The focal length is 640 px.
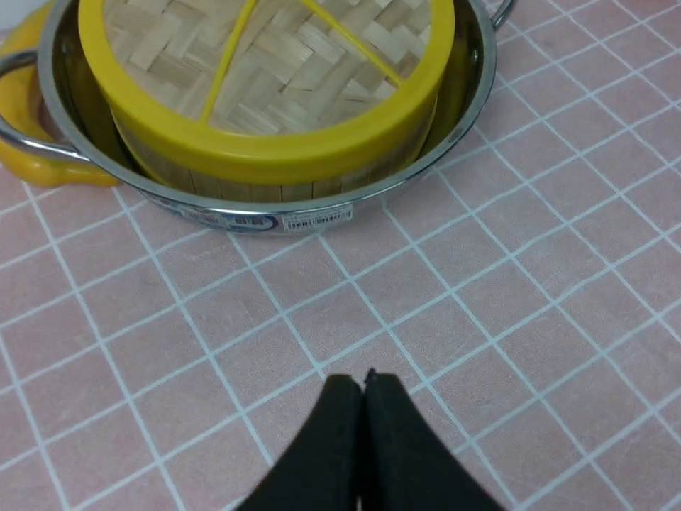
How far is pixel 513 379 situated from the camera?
0.35 m

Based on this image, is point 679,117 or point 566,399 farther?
point 679,117

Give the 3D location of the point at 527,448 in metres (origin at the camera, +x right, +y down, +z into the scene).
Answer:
(0.097, 0.101, 0.332)

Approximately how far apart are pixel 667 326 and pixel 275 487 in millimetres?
357

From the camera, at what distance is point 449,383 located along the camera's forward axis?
349mm

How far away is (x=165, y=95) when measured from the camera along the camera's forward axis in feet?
1.10

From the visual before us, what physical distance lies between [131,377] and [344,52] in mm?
206

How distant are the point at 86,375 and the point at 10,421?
42 mm

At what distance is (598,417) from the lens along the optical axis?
1.124 ft

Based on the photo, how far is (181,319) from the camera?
1.184ft

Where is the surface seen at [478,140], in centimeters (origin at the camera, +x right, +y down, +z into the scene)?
(9.5, -8.0, 44.2)

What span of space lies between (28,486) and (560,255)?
0.32 meters

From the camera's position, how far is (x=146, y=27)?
0.35 m

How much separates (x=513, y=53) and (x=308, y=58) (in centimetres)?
22.2

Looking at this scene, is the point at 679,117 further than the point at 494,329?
Yes

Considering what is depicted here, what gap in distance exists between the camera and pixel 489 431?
33.6 cm

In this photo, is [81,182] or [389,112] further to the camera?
[81,182]

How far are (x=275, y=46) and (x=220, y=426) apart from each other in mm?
199

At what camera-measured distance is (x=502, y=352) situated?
0.36m

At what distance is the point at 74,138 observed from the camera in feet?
1.11

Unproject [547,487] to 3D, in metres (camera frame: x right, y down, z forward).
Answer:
(0.104, 0.117, 0.322)
